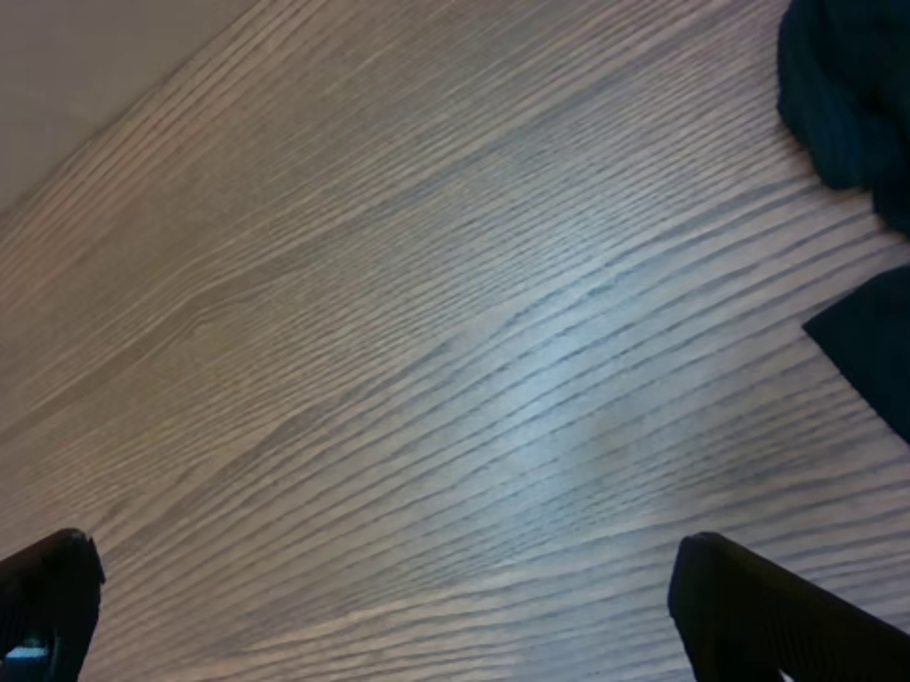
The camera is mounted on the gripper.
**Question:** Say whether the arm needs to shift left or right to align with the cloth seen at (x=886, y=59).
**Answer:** Right.

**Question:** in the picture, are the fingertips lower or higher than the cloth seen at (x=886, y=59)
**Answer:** Lower.

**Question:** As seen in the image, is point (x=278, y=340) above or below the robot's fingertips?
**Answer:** Above.

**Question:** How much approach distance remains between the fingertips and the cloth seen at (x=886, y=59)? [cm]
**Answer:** Roughly 19.7 cm.

